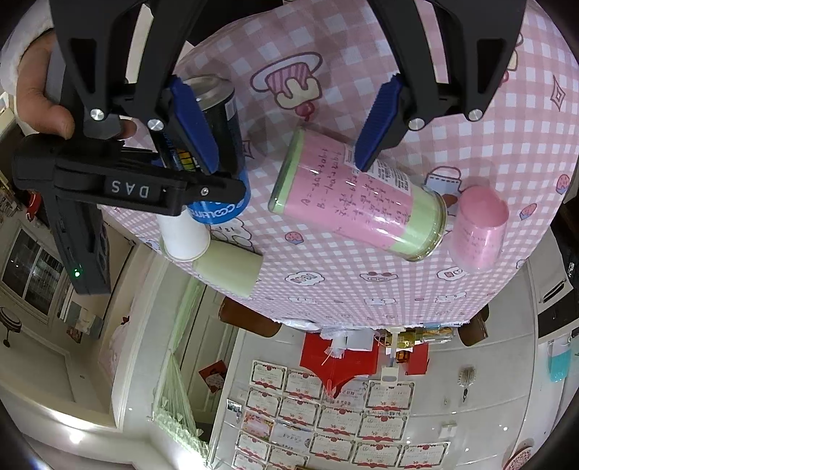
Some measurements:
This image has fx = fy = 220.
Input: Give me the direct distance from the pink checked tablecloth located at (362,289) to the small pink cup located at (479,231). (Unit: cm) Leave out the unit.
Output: 31.1
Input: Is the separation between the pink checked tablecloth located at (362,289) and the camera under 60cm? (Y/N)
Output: Y
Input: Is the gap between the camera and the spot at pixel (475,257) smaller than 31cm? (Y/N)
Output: Y
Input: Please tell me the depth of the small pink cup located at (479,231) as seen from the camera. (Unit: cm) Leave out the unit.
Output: 13.8
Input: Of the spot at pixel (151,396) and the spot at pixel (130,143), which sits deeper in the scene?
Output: spot at pixel (151,396)
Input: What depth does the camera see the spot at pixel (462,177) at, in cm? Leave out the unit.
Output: 15.4
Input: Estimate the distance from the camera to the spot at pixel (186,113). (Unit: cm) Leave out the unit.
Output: 7.2
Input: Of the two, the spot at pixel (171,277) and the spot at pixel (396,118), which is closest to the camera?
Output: spot at pixel (396,118)
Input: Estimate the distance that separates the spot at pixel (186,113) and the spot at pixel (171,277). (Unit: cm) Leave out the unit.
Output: 242.3
